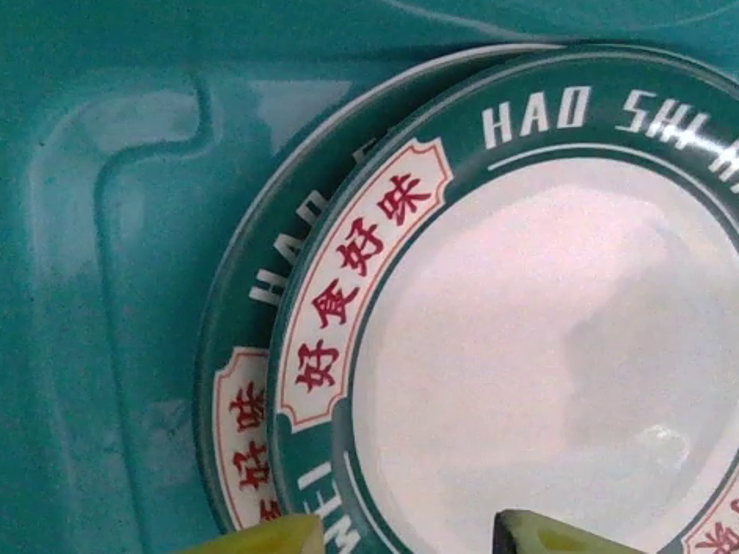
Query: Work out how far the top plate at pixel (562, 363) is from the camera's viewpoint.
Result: 6.8 inches
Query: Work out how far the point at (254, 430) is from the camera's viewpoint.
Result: 5.8 inches
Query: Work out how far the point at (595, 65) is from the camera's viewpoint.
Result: 5.7 inches
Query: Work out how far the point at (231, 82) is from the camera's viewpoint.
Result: 6.0 inches
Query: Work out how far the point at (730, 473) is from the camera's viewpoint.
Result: 7.2 inches
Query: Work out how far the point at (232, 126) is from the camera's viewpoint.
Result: 6.1 inches
